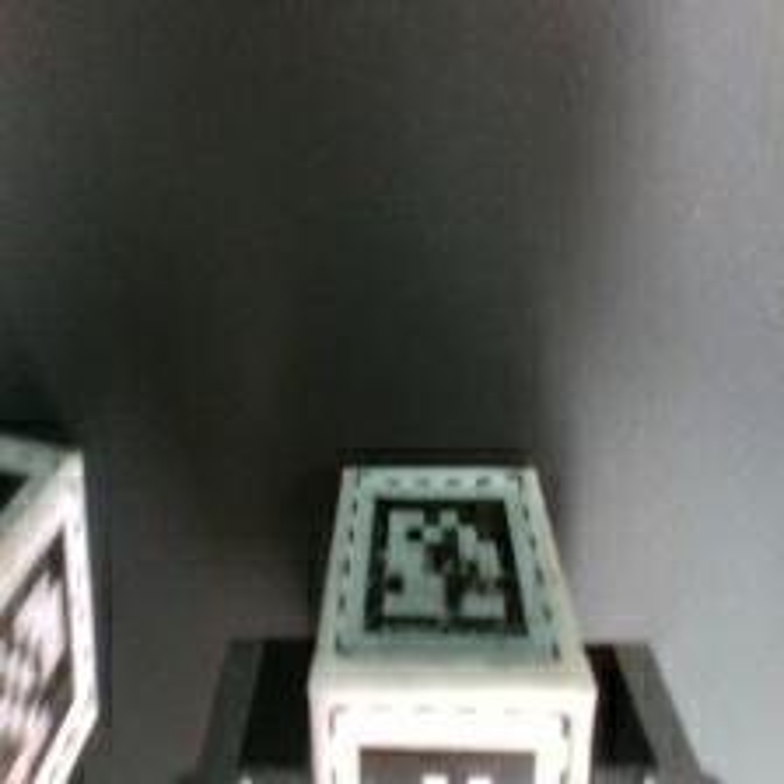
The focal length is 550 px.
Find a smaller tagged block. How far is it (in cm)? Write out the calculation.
Position in the image: (449, 652)
Edges: (320, 626), (575, 626)
Apparent size = 575 - 320 = 255 px
True size ≈ 2.9 cm
Depth = focal length * true size / apparent size = 550 * 2.9 / 255 = 6.3 cm
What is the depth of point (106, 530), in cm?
9.6
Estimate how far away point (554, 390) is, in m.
0.089
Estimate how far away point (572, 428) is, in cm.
9.0
